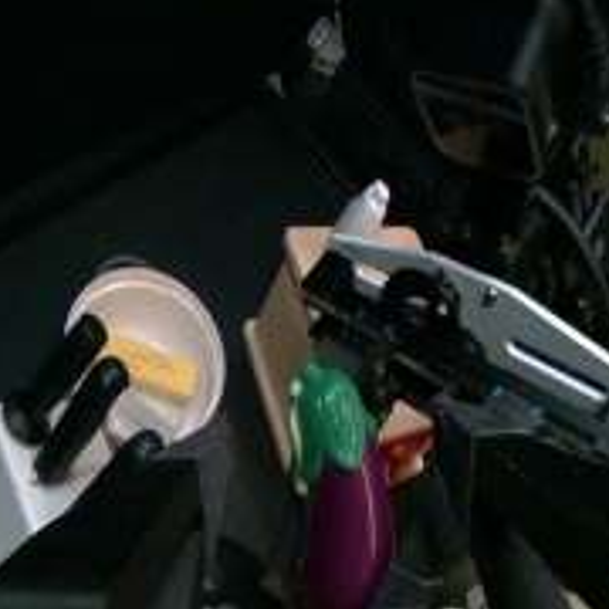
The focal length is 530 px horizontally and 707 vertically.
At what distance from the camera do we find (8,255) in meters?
0.46

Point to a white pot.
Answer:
[153,340]

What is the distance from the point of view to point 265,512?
1.472 ft

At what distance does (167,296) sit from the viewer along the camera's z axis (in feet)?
1.53

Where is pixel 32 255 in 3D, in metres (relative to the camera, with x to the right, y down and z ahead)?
(-0.242, -0.032, 0.474)

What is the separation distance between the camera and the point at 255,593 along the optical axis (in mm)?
393

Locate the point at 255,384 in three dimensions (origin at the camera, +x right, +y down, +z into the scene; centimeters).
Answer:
(-4.7, 5.8, 51.3)

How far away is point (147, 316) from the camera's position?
1.528 ft

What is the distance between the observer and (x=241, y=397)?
0.50 meters

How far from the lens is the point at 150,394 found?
17.08 inches

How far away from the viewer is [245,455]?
0.47 meters
